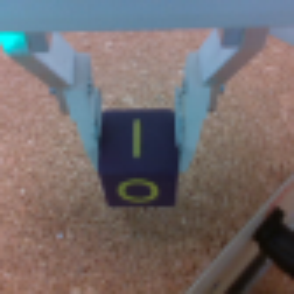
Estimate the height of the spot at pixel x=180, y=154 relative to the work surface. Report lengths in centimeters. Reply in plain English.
It's 5.9 cm up.
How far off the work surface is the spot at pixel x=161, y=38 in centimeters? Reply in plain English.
It's 0.0 cm up.
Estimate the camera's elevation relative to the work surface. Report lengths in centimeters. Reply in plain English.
The camera is at 21.6 cm.
